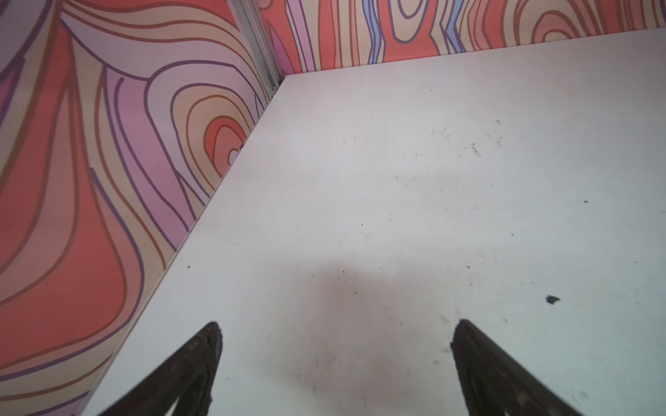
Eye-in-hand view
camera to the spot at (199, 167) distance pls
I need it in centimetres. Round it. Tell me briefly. The spot at (199, 167) lies at roughly 36 centimetres from the camera.
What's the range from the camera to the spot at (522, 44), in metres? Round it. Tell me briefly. The spot at (522, 44) is at a depth of 0.37 metres.
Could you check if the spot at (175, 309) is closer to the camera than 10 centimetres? no
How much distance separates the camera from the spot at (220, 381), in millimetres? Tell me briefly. Along the camera's viewing axis, the spot at (220, 381) is 177 millimetres out.
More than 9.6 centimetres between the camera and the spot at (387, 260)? yes
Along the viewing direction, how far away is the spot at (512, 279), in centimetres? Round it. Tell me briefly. The spot at (512, 279) lies at roughly 17 centimetres from the camera.
